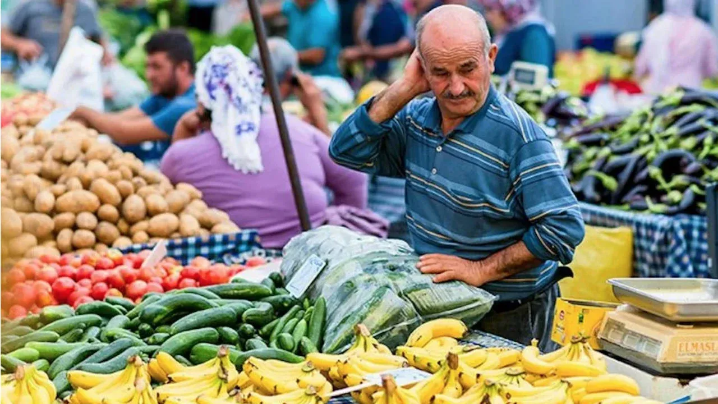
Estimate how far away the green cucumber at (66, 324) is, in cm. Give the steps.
Edges: (39, 330), (98, 315)
Actual size: about 20.1 cm
Apparent size = sqrt((98 - 39)^2 + (330 - 315)^2) = 61 px
Focal length: about 2250 px
Distance from the camera = focal length * actual size / apparent size = 2250 * 20.1 / 61 = 741.4 cm
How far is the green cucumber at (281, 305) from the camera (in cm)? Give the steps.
Edges: (259, 300), (299, 302)
Actual size: about 13.2 cm
Apparent size = sqrt((299 - 259)^2 + (302 - 300)^2) = 40 px
Distance from the camera = focal length * actual size / apparent size = 2250 * 13.2 / 40 = 742.5 cm
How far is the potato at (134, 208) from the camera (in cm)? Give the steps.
Edges: (134, 194), (134, 223)
Actual size: about 13.8 cm
Apparent size = 223 - 194 = 29 px
Distance from the camera = focal length * actual size / apparent size = 2250 * 13.8 / 29 = 1070.7 cm
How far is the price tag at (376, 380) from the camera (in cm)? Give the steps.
Edges: (333, 391), (431, 376)
Actual size: about 25.0 cm
Apparent size = sqrt((431 - 333)^2 + (391 - 376)^2) = 99 px
Distance from the camera = focal length * actual size / apparent size = 2250 * 25.0 / 99 = 568.2 cm
